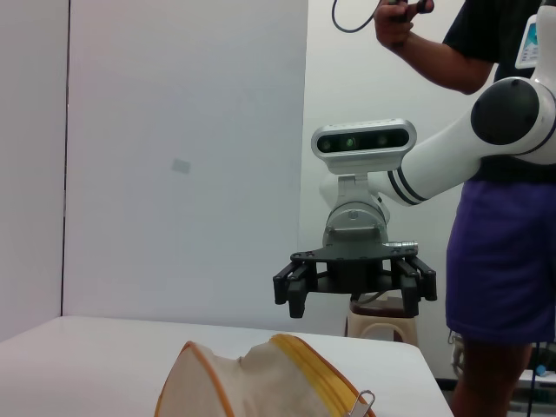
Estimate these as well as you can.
sensor-to-spot at pixel x=129, y=178 distance: 89.9 cm
the spot at pixel x=43, y=203 distance from lens: 85.0 cm
the spot at pixel x=243, y=210 camera distance: 88.1 cm
real distance the spot at pixel x=126, y=202 to the spot at pixel x=51, y=259: 15.0 cm
more distant: the spot at pixel x=148, y=180 or the spot at pixel x=386, y=149: The spot at pixel x=148, y=180
distance camera to the spot at pixel x=126, y=202: 90.0 cm
